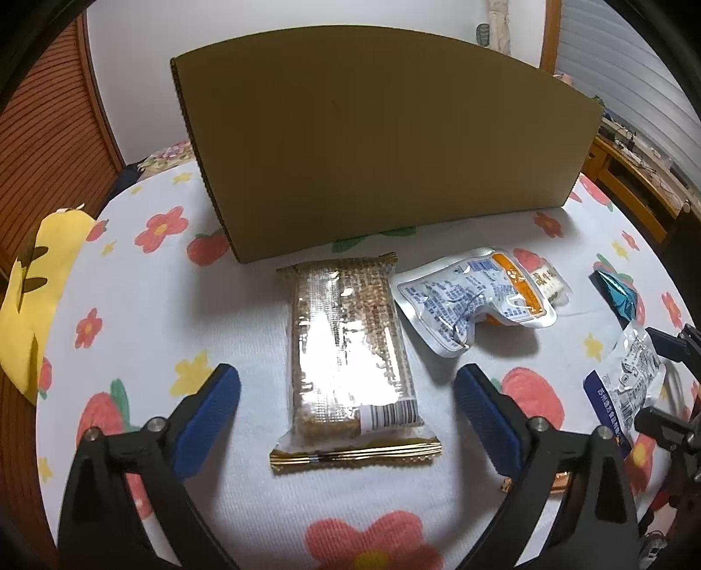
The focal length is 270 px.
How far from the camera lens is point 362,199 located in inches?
5.54

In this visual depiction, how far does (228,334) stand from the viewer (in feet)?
0.411

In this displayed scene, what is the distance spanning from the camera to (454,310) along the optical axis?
0.387 ft

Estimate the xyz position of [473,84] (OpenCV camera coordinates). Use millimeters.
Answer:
(61, -101, 92)

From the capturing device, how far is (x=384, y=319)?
108mm

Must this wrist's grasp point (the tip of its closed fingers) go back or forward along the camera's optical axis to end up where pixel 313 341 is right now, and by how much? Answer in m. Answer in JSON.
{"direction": "back", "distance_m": 0.030}

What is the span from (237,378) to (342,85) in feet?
0.430

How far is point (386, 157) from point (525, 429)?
0.129 meters

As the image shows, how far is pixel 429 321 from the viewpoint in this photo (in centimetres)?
11.9

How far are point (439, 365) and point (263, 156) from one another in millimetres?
123

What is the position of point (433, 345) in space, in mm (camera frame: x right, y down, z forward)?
(37, 24, 111)

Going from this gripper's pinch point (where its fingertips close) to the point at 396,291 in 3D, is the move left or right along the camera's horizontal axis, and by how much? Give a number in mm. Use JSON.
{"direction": "right", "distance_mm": 25}

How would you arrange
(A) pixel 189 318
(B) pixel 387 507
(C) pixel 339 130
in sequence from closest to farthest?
1. (B) pixel 387 507
2. (C) pixel 339 130
3. (A) pixel 189 318

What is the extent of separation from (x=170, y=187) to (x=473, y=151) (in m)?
0.274

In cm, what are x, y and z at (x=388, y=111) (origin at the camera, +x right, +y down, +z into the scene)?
(1.8, -8.0, 10.0)

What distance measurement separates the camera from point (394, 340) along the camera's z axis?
10.3 cm

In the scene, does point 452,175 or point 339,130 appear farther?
point 452,175

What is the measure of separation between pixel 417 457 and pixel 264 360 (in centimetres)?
7.9

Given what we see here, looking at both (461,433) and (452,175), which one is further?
(452,175)

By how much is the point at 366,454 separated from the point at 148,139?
2205 millimetres

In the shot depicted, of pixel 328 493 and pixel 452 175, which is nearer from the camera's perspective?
pixel 328 493

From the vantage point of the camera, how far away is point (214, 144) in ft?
0.295

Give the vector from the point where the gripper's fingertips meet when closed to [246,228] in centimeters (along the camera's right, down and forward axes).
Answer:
(-5.3, -6.8, 0.2)

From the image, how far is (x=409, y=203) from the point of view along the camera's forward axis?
0.500 feet

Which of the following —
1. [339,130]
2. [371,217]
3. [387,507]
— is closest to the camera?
[387,507]

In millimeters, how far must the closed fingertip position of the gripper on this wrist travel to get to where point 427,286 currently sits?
56

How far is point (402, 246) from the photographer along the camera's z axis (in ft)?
0.528
